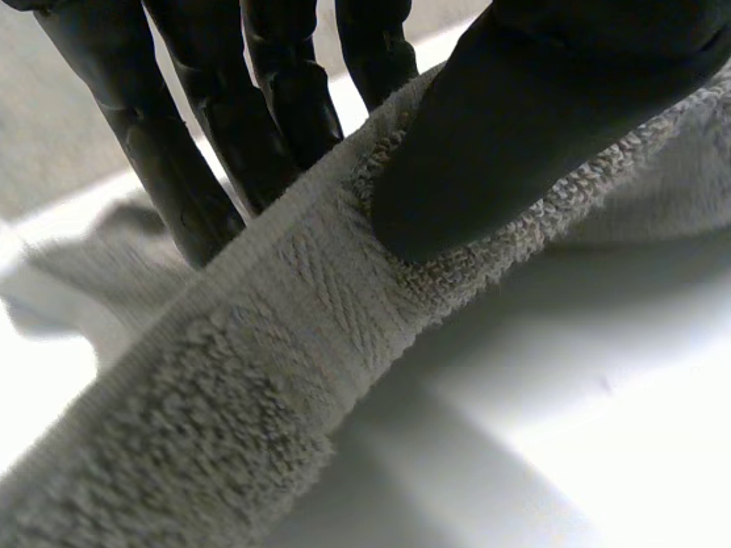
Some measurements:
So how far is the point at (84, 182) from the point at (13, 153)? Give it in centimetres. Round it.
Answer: 7
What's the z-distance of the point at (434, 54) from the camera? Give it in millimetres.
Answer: 694
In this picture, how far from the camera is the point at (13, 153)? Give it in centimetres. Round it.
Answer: 54
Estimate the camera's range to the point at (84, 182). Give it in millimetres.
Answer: 588
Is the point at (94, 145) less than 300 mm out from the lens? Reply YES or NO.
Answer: NO
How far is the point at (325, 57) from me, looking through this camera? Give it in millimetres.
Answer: 699
